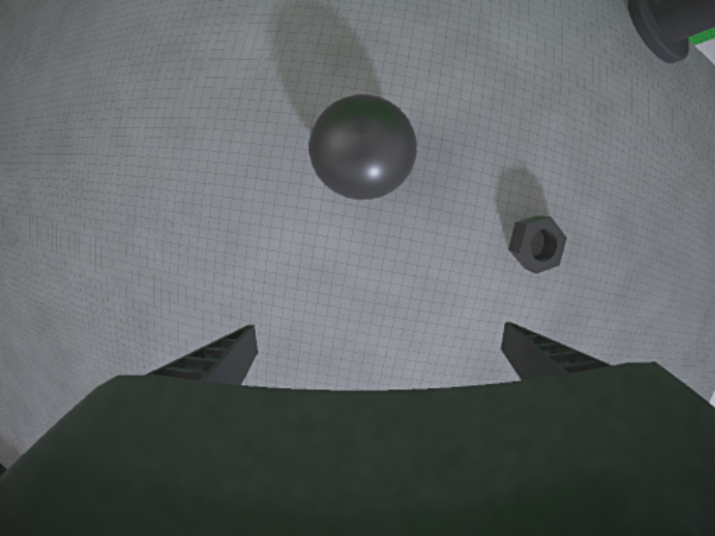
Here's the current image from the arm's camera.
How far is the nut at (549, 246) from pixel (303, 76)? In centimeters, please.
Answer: 22.9cm.
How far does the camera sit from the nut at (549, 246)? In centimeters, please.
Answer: 22.7cm.
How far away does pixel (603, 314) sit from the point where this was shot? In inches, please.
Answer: 9.7in.
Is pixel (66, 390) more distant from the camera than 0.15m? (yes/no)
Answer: Yes.
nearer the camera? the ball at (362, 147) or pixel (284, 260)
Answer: The ball at (362, 147).
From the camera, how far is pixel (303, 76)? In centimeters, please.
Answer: 21.5cm.
